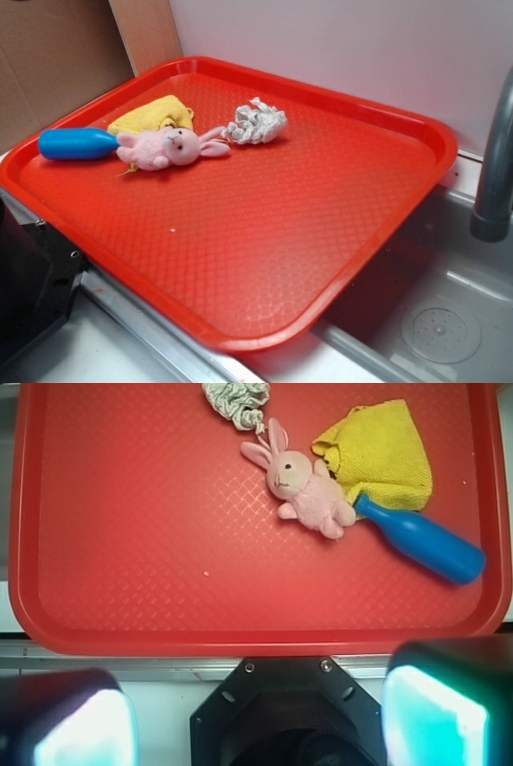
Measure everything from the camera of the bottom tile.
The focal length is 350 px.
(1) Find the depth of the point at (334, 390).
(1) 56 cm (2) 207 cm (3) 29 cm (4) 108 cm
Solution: 3
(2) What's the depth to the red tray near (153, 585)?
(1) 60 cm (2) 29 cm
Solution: 2
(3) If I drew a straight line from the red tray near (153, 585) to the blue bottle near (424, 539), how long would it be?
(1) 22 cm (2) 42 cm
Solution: 1
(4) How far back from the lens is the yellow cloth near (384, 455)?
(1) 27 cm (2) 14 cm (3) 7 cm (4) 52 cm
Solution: 1
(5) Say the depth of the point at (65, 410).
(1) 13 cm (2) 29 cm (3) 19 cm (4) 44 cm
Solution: 2
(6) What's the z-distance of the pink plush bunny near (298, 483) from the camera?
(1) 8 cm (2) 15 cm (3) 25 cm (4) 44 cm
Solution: 3
